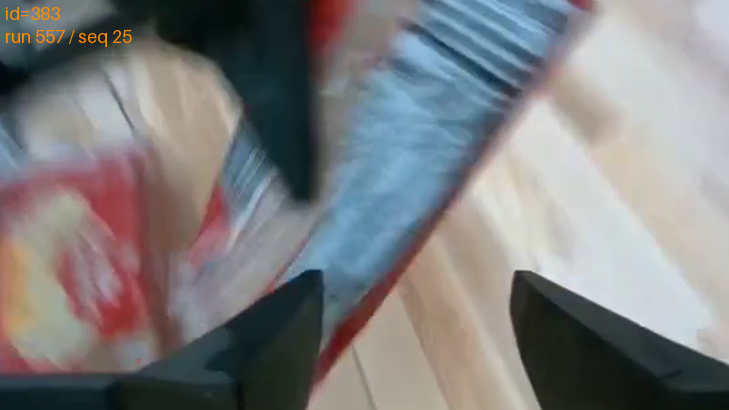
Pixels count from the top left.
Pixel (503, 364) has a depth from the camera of 26.2 cm.
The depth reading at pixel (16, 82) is 51.6 cm.
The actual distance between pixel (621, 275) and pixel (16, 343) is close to 37.3 cm.
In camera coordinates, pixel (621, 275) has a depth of 26.9 cm.
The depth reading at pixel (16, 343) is 26.1 cm.
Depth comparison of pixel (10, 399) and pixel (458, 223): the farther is pixel (458, 223).
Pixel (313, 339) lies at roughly 9.3 cm from the camera.
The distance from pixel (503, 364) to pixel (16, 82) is 60.1 cm.
